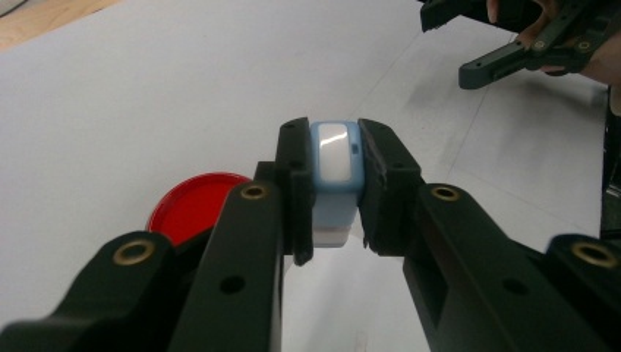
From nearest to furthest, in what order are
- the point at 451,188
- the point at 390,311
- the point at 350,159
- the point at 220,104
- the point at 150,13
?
the point at 451,188 < the point at 350,159 < the point at 390,311 < the point at 220,104 < the point at 150,13

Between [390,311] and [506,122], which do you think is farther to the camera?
[506,122]

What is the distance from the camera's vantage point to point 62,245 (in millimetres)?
188

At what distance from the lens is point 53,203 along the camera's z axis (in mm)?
204

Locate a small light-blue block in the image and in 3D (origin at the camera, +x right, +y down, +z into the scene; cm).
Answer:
[334, 176], at (0.7, 0.0, 9.9)

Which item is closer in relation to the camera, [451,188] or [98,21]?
[451,188]

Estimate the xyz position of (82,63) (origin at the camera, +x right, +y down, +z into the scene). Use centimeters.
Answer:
(-20.7, -10.2, 28.6)

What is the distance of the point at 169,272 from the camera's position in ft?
0.203

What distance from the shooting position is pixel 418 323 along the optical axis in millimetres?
179

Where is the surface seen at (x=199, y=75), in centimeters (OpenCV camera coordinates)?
(-10.1, -9.2, 29.0)

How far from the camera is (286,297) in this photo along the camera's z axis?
0.181 metres

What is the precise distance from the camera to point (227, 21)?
13.69 inches

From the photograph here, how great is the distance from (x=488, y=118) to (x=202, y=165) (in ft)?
0.825

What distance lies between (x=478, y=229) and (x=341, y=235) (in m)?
0.062

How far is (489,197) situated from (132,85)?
306 mm

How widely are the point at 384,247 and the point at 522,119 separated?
10.86 inches

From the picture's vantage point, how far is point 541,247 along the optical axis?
0.704 ft

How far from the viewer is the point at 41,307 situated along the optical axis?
0.168 m
